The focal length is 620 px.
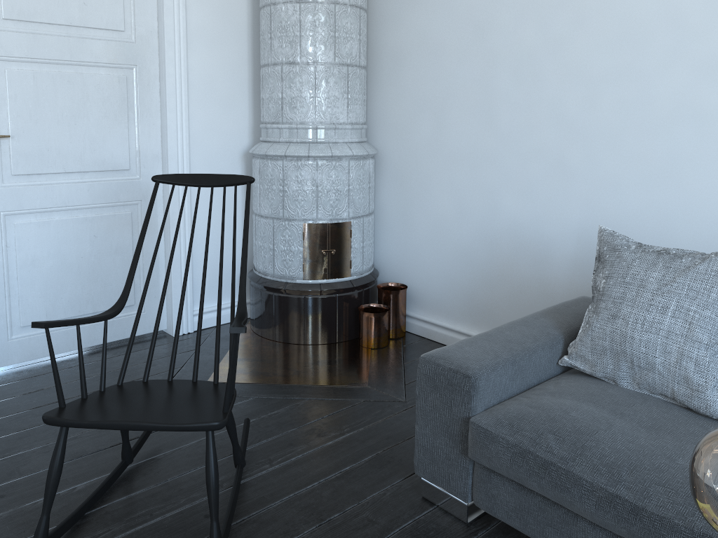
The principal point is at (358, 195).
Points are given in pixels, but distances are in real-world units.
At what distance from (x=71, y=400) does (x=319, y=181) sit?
1533mm

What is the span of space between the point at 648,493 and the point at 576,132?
1.63 meters

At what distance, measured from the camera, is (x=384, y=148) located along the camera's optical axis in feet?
11.9

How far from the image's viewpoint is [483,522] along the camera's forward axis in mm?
1876

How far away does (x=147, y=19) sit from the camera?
3.27 m

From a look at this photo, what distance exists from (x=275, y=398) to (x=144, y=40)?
196 centimetres

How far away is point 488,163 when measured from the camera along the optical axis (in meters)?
3.08

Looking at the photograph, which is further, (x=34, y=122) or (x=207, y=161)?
(x=207, y=161)

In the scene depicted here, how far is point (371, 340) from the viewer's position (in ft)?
10.8

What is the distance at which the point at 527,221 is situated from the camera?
9.65 feet

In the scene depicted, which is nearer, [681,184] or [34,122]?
[681,184]

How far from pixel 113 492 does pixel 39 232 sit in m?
1.48

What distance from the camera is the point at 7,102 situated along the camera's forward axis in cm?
287

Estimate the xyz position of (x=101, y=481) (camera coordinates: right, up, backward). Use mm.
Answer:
(-864, -960, -2069)

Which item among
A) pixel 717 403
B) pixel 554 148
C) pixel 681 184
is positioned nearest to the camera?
pixel 717 403

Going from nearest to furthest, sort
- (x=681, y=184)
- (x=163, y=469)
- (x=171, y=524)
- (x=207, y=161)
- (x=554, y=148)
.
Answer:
(x=171, y=524) → (x=163, y=469) → (x=681, y=184) → (x=554, y=148) → (x=207, y=161)

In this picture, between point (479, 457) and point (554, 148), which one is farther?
point (554, 148)

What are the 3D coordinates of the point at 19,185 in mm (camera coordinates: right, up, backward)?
(-1611, 45, -2934)

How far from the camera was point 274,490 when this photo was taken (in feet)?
6.66

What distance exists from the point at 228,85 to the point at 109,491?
2.23 metres

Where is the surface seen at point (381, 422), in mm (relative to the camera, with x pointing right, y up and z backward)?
(92, -918, -2491)

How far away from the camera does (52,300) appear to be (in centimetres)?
308

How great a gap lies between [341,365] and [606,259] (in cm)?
149
